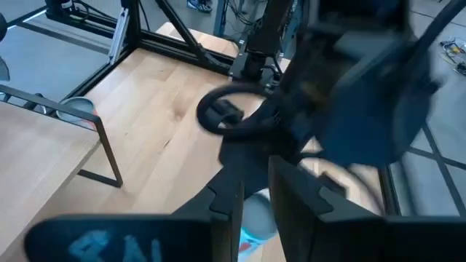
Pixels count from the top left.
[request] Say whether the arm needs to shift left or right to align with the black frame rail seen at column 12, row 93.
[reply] Left.
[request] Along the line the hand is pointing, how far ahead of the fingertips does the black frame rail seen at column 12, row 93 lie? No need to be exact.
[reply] 8 inches.
